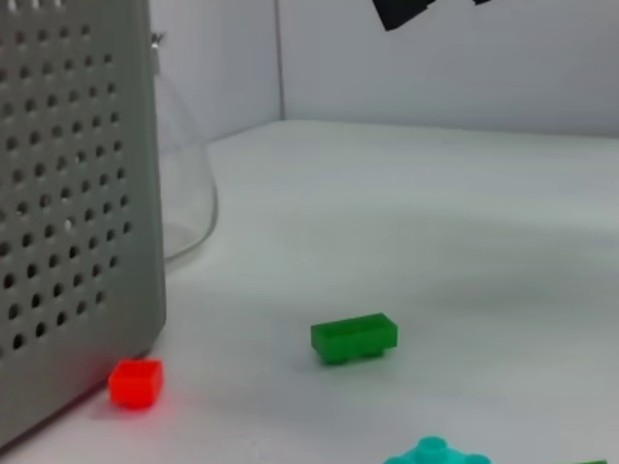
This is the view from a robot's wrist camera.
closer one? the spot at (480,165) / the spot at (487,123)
spot at (480,165)
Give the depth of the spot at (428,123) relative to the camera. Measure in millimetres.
850
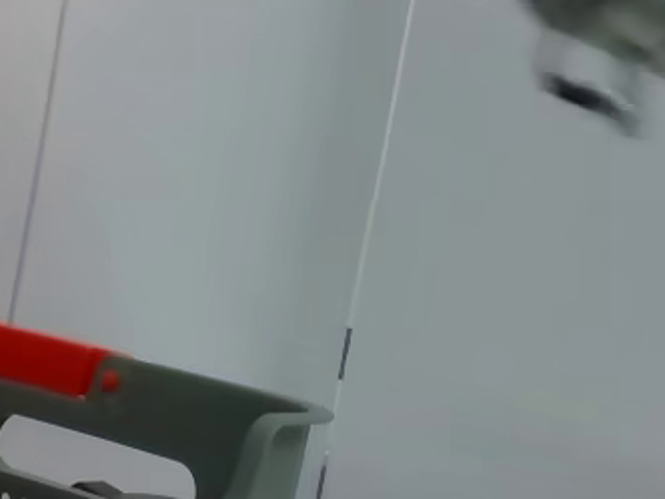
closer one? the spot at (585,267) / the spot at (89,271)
spot at (89,271)
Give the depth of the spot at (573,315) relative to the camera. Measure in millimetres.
927
